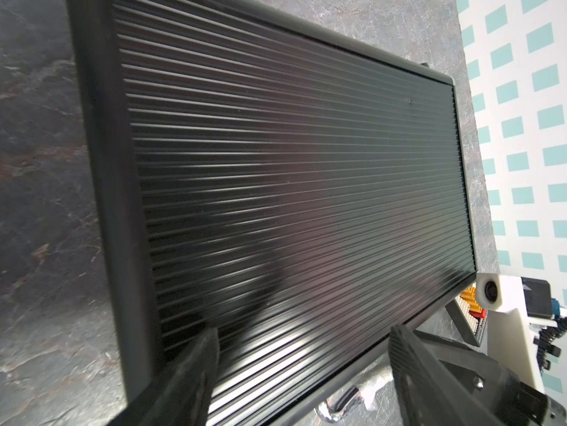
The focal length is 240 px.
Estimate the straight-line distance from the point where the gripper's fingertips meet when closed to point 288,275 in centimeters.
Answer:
3.1

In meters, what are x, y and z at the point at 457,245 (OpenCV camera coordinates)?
(0.165, 0.029, 0.214)

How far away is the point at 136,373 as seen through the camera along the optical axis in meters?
0.089

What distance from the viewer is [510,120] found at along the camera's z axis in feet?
1.323

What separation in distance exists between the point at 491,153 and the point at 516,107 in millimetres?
82

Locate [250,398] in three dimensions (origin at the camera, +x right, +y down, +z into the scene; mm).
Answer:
(-14, 76, 108)

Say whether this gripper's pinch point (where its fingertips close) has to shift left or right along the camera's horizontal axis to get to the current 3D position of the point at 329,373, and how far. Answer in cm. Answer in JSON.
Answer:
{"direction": "right", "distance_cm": 1.8}

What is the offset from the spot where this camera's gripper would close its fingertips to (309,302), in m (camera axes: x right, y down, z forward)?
(0.006, -0.004, 0.030)

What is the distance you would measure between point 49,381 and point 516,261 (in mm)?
659

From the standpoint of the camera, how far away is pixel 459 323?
32.0 cm

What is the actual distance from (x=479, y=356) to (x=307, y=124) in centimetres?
21.0

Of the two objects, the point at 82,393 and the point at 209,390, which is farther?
the point at 82,393

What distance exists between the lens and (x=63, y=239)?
130 millimetres

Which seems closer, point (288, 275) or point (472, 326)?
point (288, 275)

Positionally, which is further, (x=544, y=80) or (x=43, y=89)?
(x=544, y=80)

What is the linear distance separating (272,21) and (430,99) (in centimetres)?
15.6

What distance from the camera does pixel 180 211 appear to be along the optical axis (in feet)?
0.320

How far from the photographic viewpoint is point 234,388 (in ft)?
0.345

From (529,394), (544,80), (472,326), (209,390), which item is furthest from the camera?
(544,80)

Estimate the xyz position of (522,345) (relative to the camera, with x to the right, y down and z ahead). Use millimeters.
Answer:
(206, 107, 192)

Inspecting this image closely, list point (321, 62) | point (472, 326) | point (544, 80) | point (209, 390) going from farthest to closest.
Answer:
point (544, 80), point (472, 326), point (321, 62), point (209, 390)

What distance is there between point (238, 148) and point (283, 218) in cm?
3.8

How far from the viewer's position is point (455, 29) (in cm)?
38.6

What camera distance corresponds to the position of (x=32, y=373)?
0.402 feet

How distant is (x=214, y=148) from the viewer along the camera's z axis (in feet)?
0.349

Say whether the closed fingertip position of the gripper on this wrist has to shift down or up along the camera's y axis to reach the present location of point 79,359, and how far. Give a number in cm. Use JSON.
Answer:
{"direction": "down", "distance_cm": 2.1}

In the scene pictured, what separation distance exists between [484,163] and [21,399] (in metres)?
0.646
